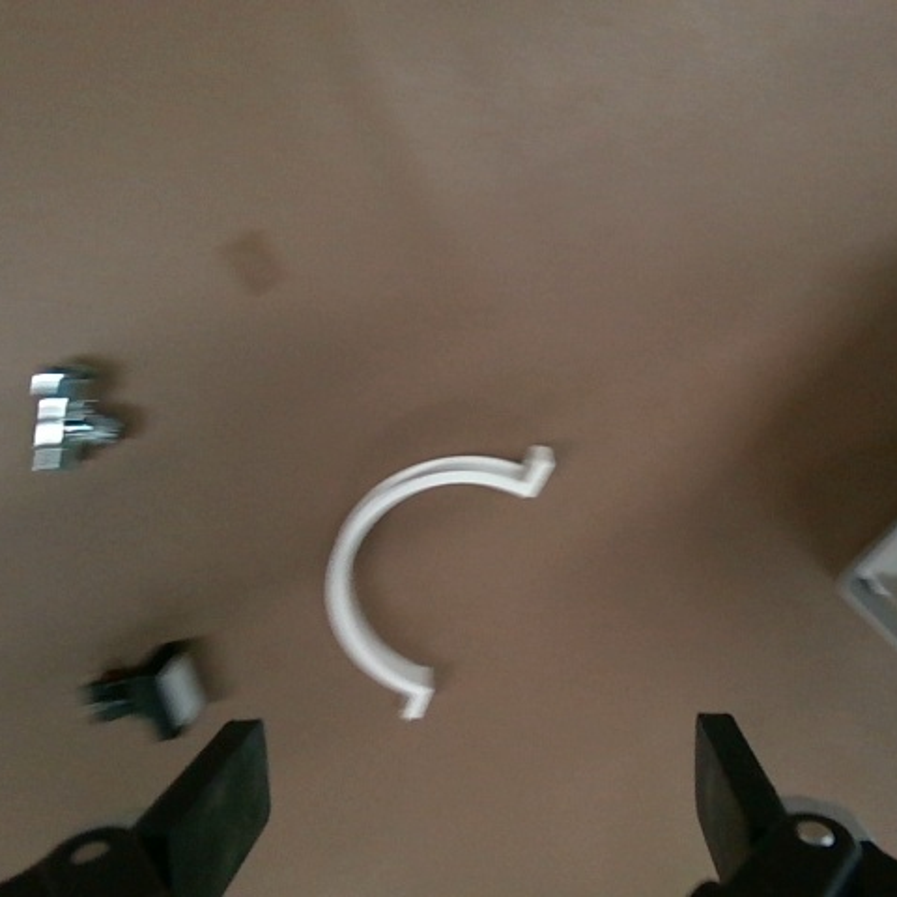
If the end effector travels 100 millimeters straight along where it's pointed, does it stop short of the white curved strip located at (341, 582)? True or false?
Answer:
True.
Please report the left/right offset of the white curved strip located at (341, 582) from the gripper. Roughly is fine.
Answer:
For the white curved strip located at (341, 582): 4 inches left.
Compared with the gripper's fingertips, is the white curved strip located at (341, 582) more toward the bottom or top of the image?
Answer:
The white curved strip located at (341, 582) is closer to the top edge than the gripper's fingertips.
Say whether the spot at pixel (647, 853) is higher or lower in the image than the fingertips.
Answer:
The spot at pixel (647, 853) is lower in the image.
